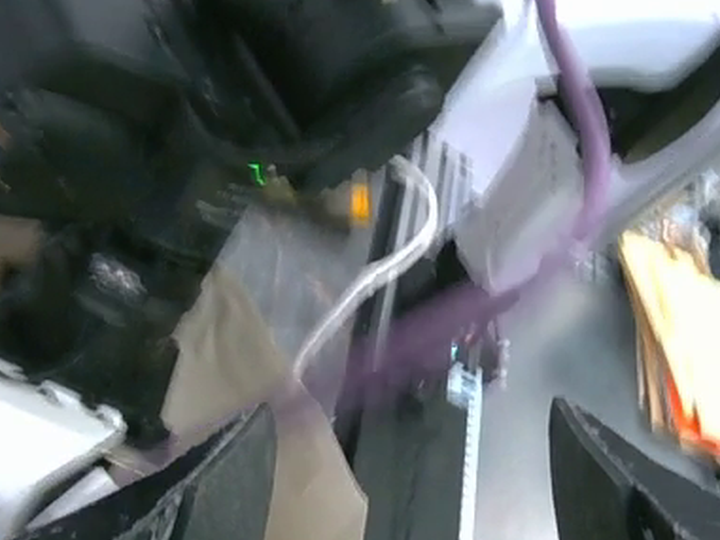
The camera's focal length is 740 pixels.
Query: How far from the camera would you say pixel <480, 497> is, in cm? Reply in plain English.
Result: Pixel <480, 497> sits about 66.8 centimetres away.
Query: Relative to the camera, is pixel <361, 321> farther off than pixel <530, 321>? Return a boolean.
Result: false
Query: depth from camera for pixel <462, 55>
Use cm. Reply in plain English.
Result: Close to 23.8 centimetres.
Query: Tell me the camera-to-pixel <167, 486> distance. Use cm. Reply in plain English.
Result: Estimated at 9.9 centimetres.
